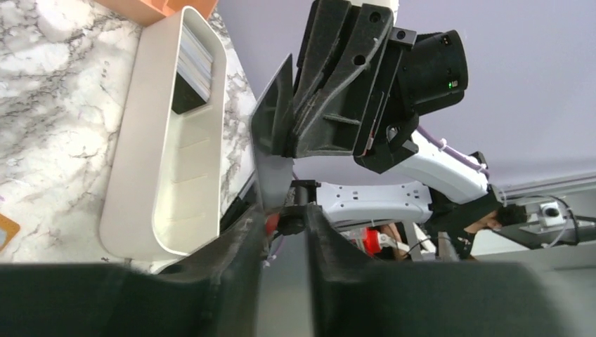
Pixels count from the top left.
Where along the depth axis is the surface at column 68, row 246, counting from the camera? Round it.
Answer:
It's roughly 28 centimeters from the lens.
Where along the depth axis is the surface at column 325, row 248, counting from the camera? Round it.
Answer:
It's roughly 9 centimeters from the lens.
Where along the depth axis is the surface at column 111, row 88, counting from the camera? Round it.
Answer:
It's roughly 36 centimeters from the lens.
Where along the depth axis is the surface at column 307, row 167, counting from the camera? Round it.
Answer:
It's roughly 87 centimeters from the lens.
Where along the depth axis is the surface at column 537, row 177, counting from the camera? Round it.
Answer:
It's roughly 75 centimeters from the lens.
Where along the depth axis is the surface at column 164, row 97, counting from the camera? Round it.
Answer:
It's roughly 34 centimeters from the lens.
